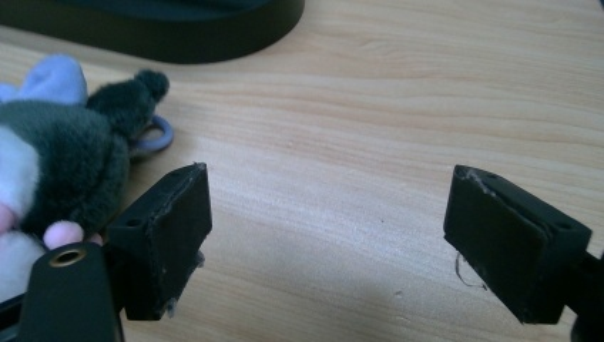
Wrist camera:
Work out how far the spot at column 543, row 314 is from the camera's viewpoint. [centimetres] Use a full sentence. The spot at column 543, row 314 lies at roughly 6.7 cm from the camera.
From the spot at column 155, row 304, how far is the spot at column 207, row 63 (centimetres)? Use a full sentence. The estimated distance from the spot at column 207, row 63 to the spot at column 155, row 304 is 16.1 cm.
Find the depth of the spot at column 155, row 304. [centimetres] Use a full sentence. The depth at the spot at column 155, row 304 is 6.7 cm.
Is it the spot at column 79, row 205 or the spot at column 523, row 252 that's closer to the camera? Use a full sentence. Of the spot at column 79, row 205 and the spot at column 523, row 252, the lower depth value goes to the spot at column 523, row 252.
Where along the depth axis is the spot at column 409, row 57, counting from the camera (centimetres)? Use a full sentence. From where the picture was taken, the spot at column 409, row 57 is about 20.5 cm away.
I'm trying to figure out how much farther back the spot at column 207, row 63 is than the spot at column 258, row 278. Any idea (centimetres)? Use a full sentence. The range offset of the spot at column 207, row 63 beyond the spot at column 258, row 278 is 6.6 cm.
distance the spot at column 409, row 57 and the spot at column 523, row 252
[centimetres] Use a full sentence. Going straight from the spot at column 409, row 57 to the spot at column 523, row 252 covers 16.8 cm.
